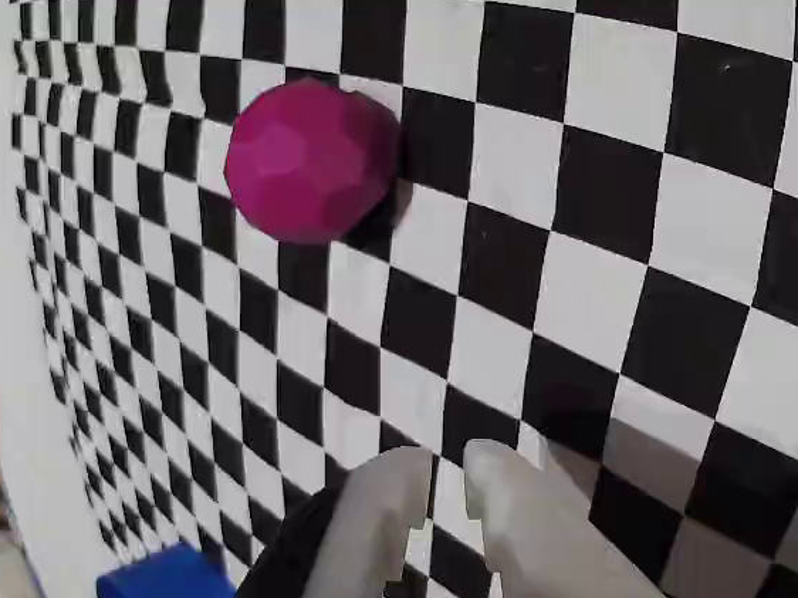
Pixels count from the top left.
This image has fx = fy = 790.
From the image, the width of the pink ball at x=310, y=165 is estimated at 3cm.
